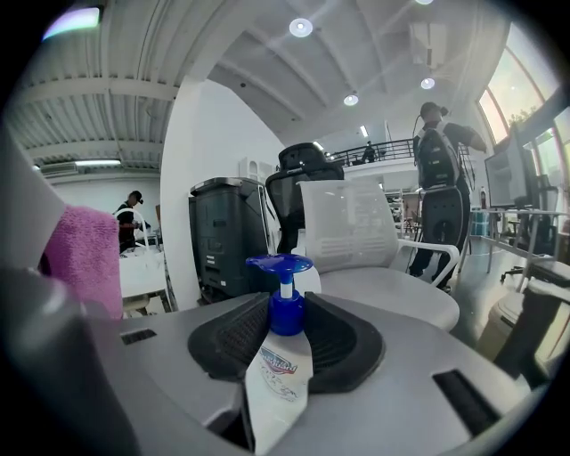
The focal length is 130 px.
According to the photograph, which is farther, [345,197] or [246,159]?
[246,159]

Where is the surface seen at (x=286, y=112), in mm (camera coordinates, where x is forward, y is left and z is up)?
(4832, -31, 4976)

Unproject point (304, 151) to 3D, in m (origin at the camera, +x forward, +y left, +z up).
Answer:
(0.726, -0.109, 0.440)

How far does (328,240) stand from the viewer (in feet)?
1.837

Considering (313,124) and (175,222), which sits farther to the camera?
(313,124)

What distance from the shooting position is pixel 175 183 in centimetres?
95.7

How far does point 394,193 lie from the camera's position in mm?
4157

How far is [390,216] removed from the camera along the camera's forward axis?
0.561 m

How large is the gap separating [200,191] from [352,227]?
110.3cm

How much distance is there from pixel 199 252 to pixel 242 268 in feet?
1.515

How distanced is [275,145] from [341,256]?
3312mm

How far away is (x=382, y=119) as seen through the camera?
12.645 ft

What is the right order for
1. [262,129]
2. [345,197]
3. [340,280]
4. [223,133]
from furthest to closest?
[262,129] > [223,133] > [345,197] > [340,280]

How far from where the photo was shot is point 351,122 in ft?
14.893

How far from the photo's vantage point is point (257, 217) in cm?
107.6

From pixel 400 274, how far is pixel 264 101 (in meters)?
6.363

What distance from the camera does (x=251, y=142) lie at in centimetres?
248.9
